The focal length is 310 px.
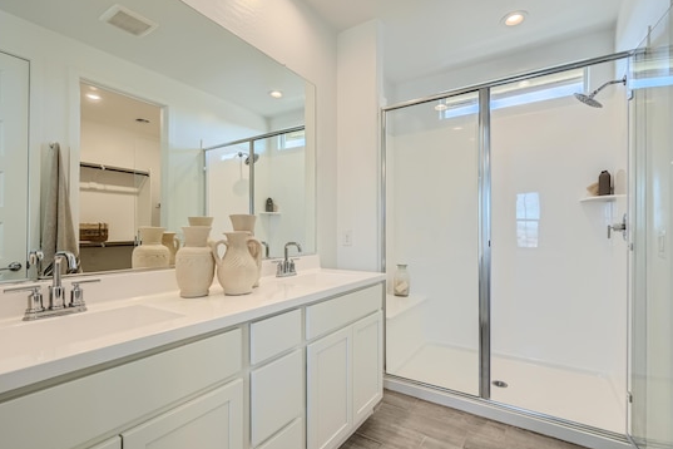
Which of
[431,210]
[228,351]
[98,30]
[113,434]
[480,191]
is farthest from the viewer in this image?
[431,210]

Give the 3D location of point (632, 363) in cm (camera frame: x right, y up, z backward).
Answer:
(160, -75, -159)

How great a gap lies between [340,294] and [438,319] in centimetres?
177

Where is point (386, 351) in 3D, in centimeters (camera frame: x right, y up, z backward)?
(41, -102, -244)

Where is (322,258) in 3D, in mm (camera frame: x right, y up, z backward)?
(-97, -262, -2328)

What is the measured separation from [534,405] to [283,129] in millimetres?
2470

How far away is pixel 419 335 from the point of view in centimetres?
283

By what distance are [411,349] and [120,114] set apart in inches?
102

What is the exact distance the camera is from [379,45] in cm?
237

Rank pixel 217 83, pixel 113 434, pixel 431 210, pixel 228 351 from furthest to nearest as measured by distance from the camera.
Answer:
pixel 431 210, pixel 217 83, pixel 228 351, pixel 113 434

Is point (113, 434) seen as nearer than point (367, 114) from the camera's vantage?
Yes

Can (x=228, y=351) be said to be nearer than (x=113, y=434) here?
No

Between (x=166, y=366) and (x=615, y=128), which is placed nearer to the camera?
(x=166, y=366)

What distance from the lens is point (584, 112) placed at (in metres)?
2.48

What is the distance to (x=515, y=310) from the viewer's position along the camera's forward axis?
273 centimetres

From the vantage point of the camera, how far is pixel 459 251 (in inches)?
111

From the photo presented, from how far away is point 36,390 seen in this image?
2.09ft

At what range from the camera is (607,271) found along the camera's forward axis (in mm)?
2375

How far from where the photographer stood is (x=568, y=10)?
2.19 meters

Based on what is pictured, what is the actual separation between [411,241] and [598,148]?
65.4 inches

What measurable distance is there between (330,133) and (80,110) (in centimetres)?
155

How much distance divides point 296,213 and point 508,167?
6.58 ft

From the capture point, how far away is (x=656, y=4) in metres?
1.52
